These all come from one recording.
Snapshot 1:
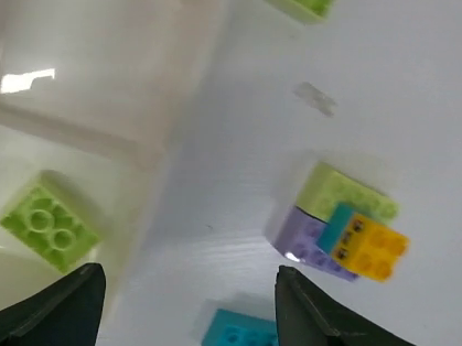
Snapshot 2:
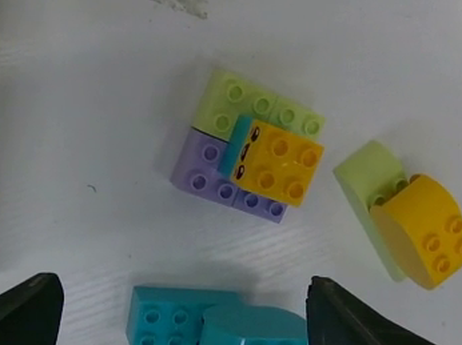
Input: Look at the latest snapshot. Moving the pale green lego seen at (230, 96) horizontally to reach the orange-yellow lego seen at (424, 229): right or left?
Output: right
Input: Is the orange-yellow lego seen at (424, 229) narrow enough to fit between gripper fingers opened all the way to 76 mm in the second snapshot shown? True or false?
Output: true
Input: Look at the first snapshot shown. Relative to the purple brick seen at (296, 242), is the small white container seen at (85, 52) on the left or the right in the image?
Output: left
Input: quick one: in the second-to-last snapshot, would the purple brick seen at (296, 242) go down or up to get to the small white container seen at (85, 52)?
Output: up
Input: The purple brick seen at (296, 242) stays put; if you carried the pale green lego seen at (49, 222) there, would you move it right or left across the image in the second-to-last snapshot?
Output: right
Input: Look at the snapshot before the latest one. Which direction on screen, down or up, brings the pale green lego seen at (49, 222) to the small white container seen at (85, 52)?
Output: up
